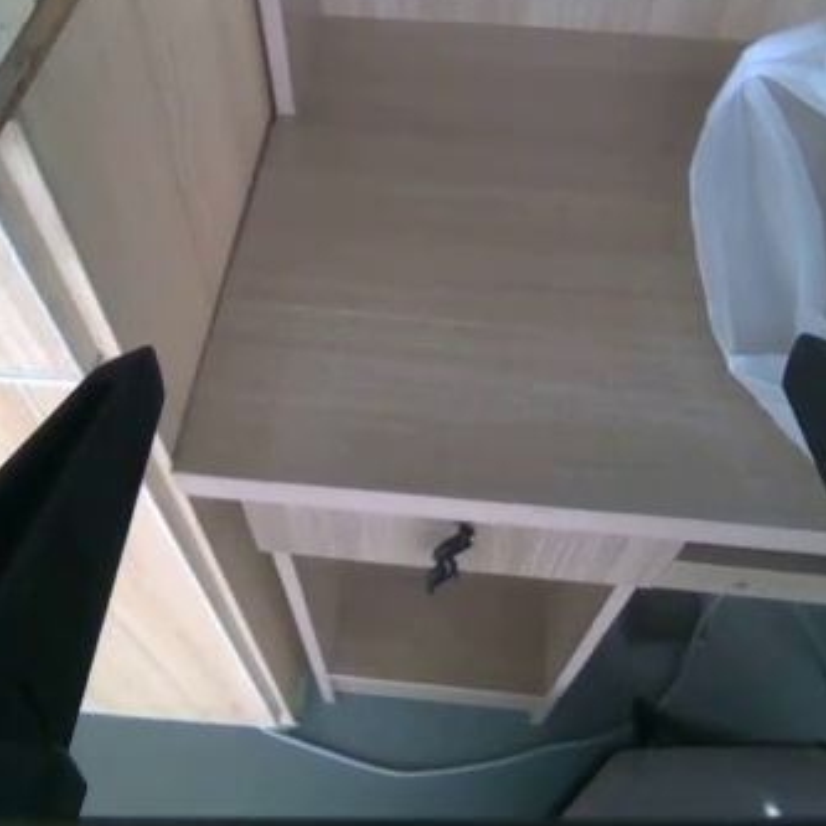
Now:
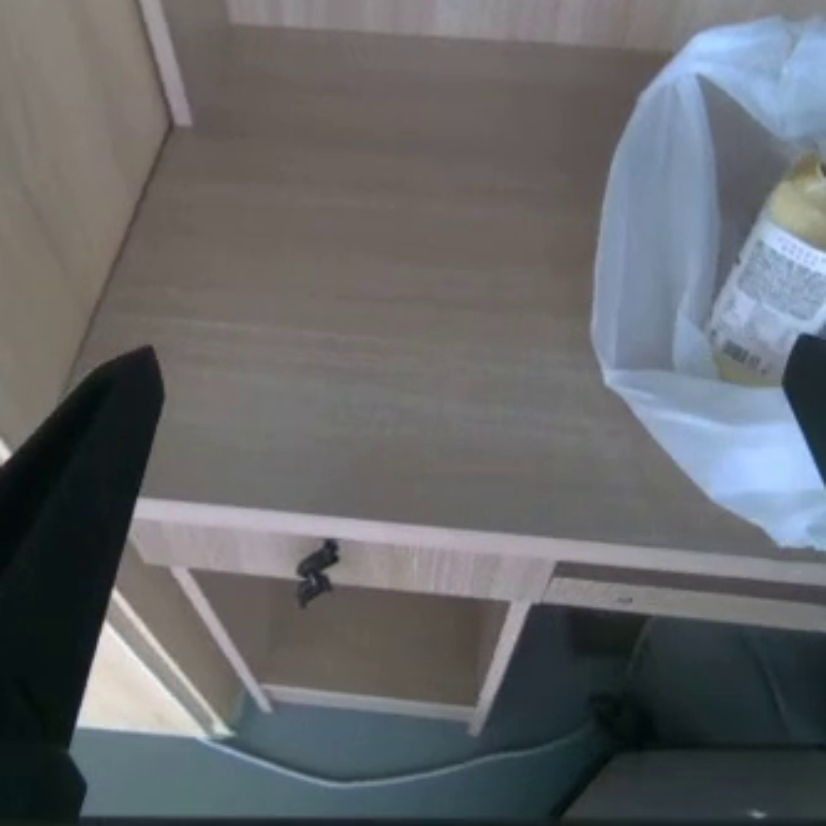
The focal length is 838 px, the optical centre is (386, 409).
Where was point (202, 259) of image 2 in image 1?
[318, 247]
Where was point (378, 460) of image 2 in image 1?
[515, 445]
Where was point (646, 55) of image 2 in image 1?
[737, 45]
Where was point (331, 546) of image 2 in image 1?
[466, 530]
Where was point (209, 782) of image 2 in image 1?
[274, 772]
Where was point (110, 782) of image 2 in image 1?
[175, 772]
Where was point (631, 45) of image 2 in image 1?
[723, 35]
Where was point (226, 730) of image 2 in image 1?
[291, 720]
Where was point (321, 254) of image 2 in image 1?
[436, 242]
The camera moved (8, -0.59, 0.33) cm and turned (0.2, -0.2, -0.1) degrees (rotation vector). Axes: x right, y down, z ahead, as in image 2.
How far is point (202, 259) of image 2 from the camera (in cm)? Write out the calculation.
In image 1: (318, 247)
Lens distortion: small
Without the rotation = (318, 247) rotated by (-0.2, 0.2, 0.1) degrees = (321, 250)
Disparity in x = 321 - 202 = 119 px
Pixels from centre = 321 - 386 = -65 px
Depth = (focal length * move right - pixels from centre * move ahead) / disparity = (838 * 8 - (-65) * 0.33) / 119 = (6704 - (-21.45)) / 119 = 6725.45 / 119 = 56.5 cm
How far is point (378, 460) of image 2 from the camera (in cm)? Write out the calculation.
In image 1: (515, 445)
Lens distortion: small
Without the rotation = (515, 445) rotated by (-0.2, 0.2, 0.1) degrees = (518, 448)
Disparity in x = 518 - 378 = 140 px
Pixels from centre = 518 - 386 = 132 px
Depth = (focal length * move right - pixels from centre * move ahead) / disparity = (838 * 8 - 132 * 0.33) / 140 = (6704 - 43.56) / 140 = 6660.44 / 140 = 47.6 cm
